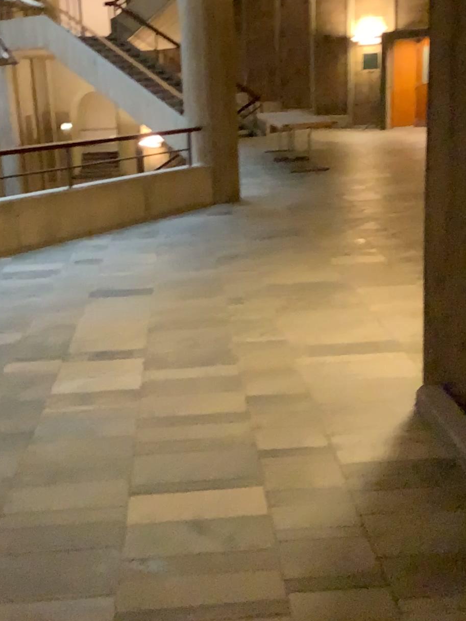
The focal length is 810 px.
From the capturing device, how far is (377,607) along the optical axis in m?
2.35

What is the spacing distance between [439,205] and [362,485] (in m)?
1.29

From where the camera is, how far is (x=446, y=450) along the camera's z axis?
322 centimetres

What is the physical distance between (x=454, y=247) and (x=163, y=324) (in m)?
2.03

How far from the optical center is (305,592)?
2.43 m

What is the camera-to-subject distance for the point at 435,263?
11.8 feet

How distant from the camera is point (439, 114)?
11.2 feet

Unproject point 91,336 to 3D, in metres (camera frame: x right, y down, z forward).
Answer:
(-0.84, 0.15, 4.80)

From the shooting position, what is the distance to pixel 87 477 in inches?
124

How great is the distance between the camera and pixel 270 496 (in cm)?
297

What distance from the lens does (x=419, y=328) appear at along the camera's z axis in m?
4.51

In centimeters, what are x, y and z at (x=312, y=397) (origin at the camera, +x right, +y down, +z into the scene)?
(37, 40, 382)

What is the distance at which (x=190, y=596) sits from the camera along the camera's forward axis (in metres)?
2.44

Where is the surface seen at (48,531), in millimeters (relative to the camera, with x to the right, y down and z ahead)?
(-627, 749, 2802)
